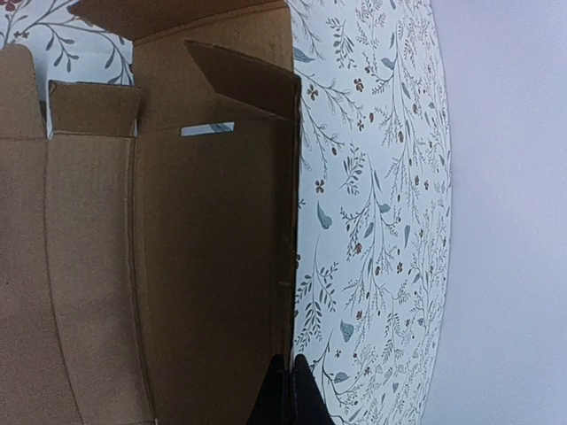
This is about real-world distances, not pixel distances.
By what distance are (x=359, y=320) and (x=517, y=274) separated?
0.37 meters

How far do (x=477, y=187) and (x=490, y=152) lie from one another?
2.80 inches

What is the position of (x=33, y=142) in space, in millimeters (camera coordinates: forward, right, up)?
(113, -127, 34)

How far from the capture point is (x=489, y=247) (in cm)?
47.8

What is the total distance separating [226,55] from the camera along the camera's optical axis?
0.12 metres

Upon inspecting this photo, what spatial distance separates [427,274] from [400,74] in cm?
31.3

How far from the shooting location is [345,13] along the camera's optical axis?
285 mm

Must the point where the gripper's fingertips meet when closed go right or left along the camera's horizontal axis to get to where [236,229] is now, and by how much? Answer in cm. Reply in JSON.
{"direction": "left", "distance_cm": 2.3}

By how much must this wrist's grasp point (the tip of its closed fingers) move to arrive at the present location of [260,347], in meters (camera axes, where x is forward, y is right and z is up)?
(0.041, -0.013, -0.013)

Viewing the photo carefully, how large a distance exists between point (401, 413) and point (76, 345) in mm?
567

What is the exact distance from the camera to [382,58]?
0.34 metres

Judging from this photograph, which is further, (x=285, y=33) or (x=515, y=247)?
(x=515, y=247)

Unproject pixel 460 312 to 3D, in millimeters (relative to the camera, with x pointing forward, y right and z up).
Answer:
(519, 356, -206)

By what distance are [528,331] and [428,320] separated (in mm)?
216

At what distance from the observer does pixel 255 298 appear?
0.444 ft

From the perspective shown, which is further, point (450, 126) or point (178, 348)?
point (450, 126)

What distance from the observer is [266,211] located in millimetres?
131

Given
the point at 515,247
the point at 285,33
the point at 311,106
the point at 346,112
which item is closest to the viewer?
the point at 285,33

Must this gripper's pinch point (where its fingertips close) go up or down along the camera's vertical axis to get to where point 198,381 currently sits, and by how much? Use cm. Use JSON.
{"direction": "down", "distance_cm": 5.0}

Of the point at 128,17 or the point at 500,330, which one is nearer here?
the point at 128,17

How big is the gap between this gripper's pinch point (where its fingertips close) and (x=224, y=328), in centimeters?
6.3

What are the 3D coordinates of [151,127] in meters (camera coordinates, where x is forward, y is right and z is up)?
(0.155, -0.075, 0.047)

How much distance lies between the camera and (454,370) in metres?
0.52

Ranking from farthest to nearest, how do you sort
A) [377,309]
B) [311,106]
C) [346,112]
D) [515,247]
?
1. [515,247]
2. [377,309]
3. [346,112]
4. [311,106]

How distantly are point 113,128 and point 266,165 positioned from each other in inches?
3.66

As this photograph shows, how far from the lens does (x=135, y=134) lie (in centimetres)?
15.8

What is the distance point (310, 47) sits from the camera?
0.815 ft
